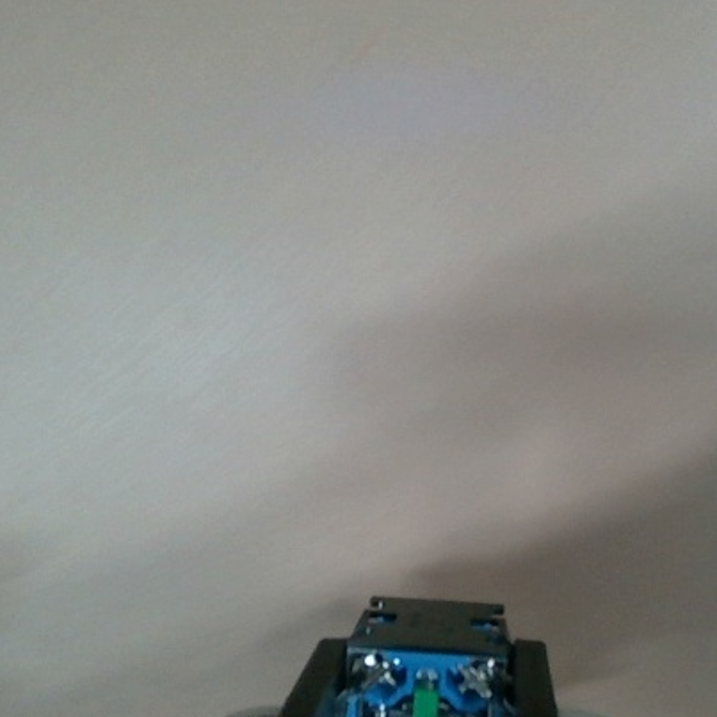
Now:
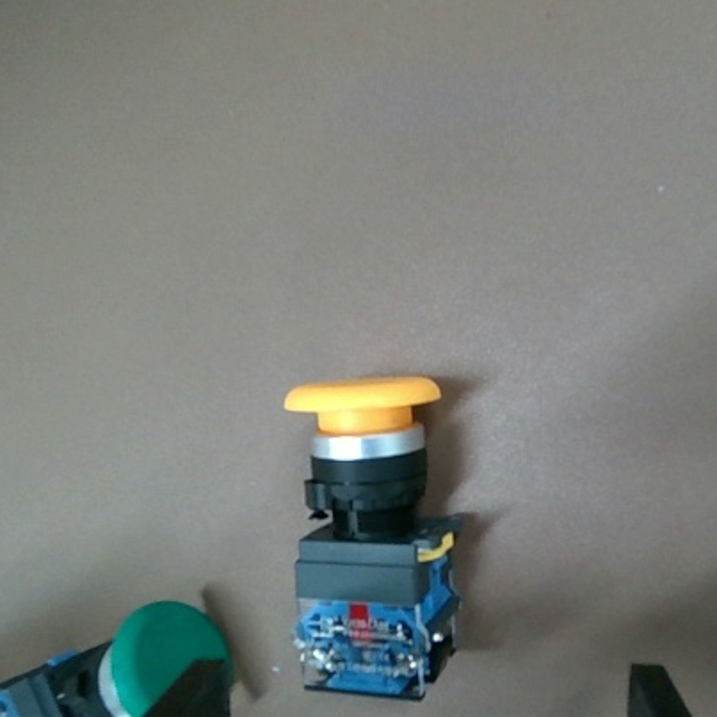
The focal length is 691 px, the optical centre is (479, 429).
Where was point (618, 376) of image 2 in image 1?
[51, 635]
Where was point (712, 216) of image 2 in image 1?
[154, 529]
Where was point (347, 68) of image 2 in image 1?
out of view
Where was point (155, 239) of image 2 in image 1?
out of view
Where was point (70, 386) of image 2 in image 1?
out of view
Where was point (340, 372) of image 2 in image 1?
out of view
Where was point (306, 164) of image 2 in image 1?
out of view
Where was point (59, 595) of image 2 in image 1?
out of view
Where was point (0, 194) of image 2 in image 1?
out of view
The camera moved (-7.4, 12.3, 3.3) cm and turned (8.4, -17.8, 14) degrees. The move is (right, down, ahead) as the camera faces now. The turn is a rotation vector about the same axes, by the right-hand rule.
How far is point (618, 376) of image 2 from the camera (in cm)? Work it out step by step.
Same point in image 1: (51, 635)
Lens distortion: small
With the camera's turn undone = (51, 635) rotated by (-8.4, 17.8, -14) degrees = (357, 787)
Shift in y = 787 - 376 = 411 px
Pixels from centre = 787 - 429 = 358 px
Depth = (focal length · move down - pixels from centre · move ahead) / shift = (691 · 12.3 - 358 · 3.3) / 411 = (8499.3 - 1181.4) / 411 = 7317.9 / 411 = 17.8 cm
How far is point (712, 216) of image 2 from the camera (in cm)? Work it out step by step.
Same point in image 1: (154, 529)
Lens distortion: small
With the camera's turn undone = (154, 529) rotated by (-8.4, 17.8, -14) degrees = (424, 670)
Shift in y = 670 - 216 = 454 px
Pixels from centre = 670 - 429 = 241 px
Depth = (focal length · move down - pixels from centre · move ahead) / shift = (691 · 12.3 - 241 · 3.3) / 454 = (8499.3 - 795.3) / 454 = 7704 / 454 = 17.0 cm
